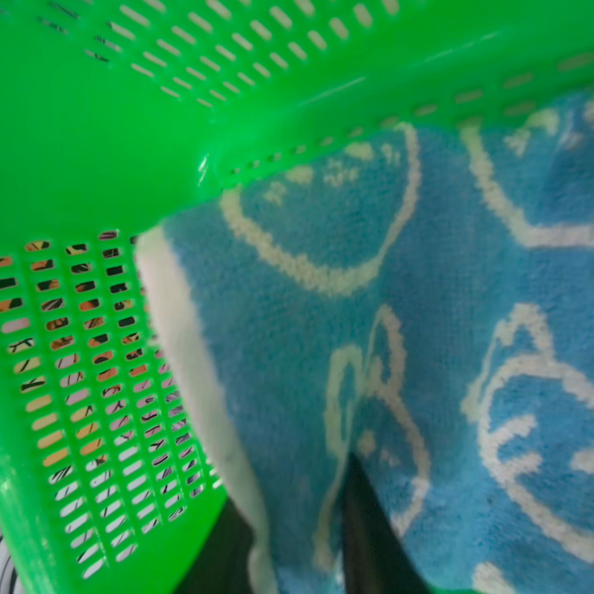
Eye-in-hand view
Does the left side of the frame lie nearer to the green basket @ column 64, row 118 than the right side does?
yes
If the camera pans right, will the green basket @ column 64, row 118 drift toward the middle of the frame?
no
